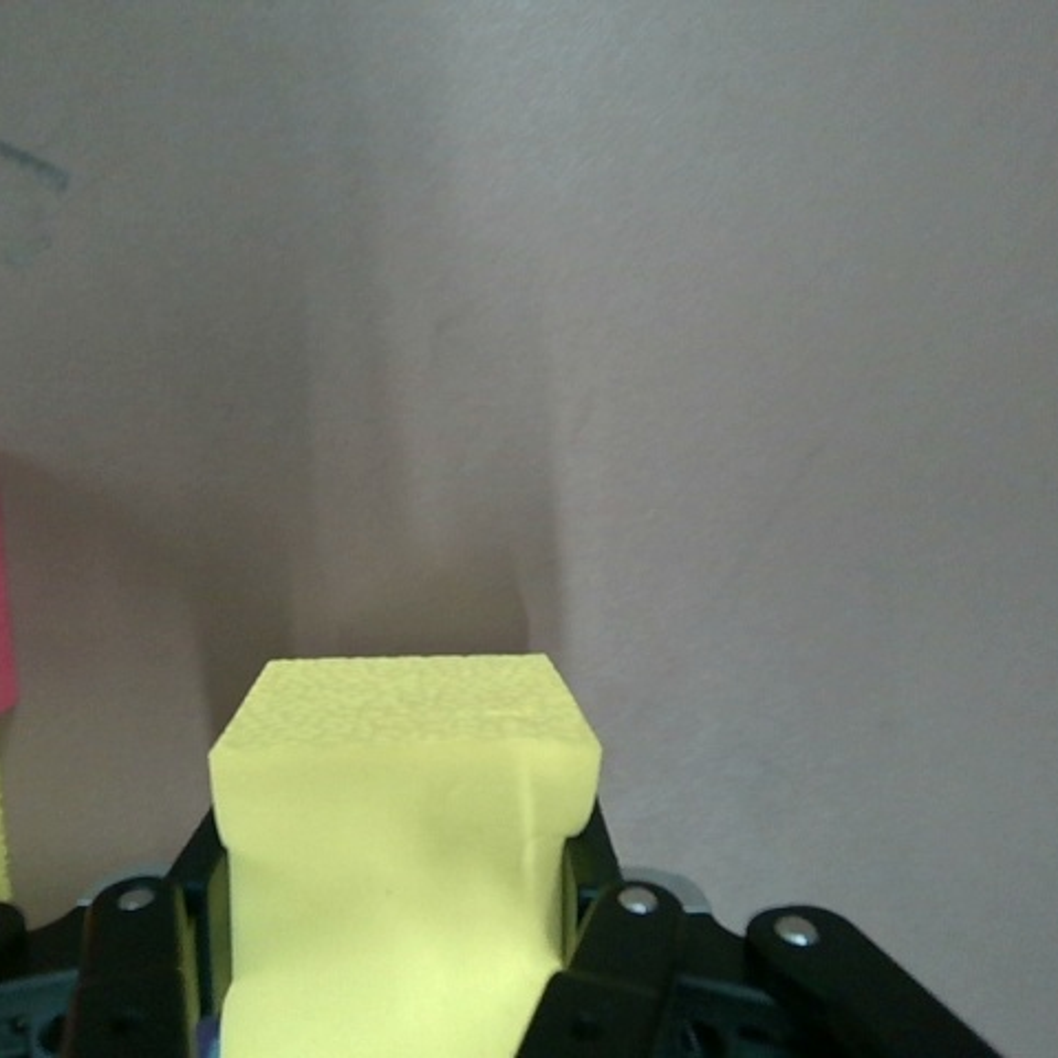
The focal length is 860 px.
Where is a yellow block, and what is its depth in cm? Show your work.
Pixel: (400, 794)
Endpoints: (229, 861), (560, 855)
Apparent size = √((560 - 229)² + (861 - 855)²) = 331 px
True size ≈ 5.1 cm
Distance = focal length × true size / apparent size = 860 × 5.1 / 331 = 13.3 cm
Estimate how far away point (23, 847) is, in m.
0.198
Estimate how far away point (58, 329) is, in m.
0.189
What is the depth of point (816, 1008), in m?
0.096
